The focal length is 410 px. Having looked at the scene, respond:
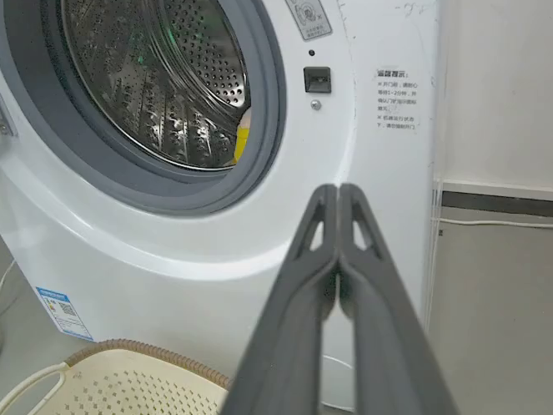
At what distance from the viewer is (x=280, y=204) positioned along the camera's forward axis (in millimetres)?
424

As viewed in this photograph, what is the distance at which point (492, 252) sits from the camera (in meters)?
0.796

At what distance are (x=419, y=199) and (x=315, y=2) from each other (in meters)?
0.177

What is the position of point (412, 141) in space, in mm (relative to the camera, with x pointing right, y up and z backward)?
(105, 51, -304)

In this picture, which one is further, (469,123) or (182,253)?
(469,123)

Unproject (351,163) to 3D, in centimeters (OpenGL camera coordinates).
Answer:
(6.3, 3.7, -33.8)

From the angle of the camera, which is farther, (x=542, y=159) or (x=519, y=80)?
(x=542, y=159)

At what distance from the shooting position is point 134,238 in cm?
55.5

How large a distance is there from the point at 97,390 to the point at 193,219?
0.937ft

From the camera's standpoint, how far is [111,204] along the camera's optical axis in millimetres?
539

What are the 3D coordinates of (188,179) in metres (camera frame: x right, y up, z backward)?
(-0.113, 0.038, -0.550)

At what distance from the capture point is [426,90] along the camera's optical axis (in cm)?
27.9

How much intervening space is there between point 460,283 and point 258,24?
0.632 meters

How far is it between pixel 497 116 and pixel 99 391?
819mm

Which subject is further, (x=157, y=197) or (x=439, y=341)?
(x=439, y=341)

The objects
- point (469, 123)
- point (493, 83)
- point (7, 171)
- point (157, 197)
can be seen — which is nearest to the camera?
point (157, 197)

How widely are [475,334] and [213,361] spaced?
42.0cm

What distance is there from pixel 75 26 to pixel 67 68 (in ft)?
0.176

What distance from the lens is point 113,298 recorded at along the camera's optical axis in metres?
0.629

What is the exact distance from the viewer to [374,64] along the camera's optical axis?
284mm

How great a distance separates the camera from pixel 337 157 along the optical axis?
361mm

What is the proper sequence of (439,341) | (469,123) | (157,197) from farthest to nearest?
(469,123), (439,341), (157,197)

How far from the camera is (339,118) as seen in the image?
0.339 metres
